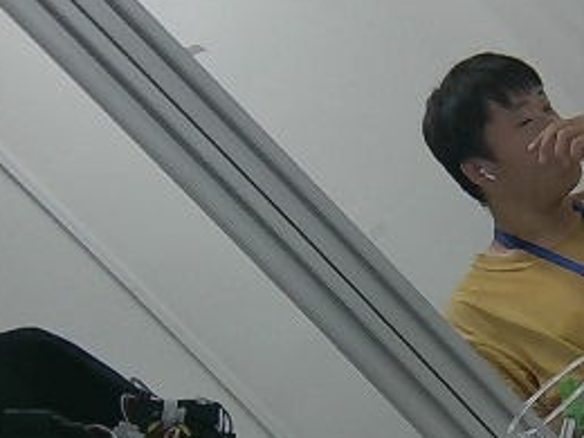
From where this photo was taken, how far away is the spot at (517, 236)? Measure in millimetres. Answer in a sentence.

Measured from the camera, the spot at (517, 236) is 1667 mm away.

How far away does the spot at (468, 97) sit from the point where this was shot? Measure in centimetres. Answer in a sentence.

Seen from the camera, the spot at (468, 97) lies at a depth of 159.3 cm.

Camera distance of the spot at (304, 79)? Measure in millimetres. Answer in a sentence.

The spot at (304, 79) appears at a camera distance of 2610 mm.

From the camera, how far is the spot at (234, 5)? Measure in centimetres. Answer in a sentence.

The estimated depth of the spot at (234, 5) from the camera is 260.6 cm.

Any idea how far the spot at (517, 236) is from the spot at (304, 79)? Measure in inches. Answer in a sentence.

The estimated distance from the spot at (304, 79) to the spot at (517, 236) is 41.7 in.

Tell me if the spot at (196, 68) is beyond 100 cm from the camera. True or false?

false

